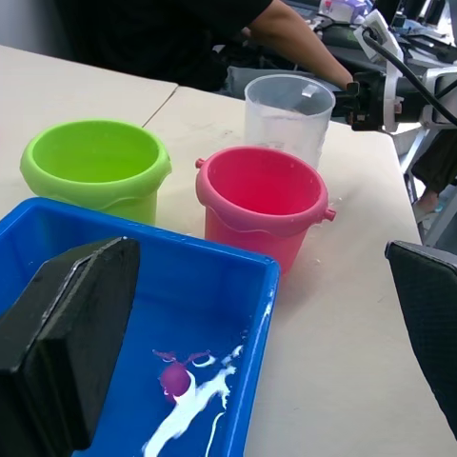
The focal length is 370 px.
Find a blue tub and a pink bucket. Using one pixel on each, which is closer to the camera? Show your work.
Blue tub: pixel (204, 294), depth ≈ 27.7 cm
Pink bucket: pixel (261, 195), depth ≈ 38.2 cm
Compare the depths: 27.7 < 38.2
Answer: blue tub
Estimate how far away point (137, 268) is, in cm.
10.1
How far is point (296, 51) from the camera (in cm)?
88.8
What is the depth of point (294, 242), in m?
0.33
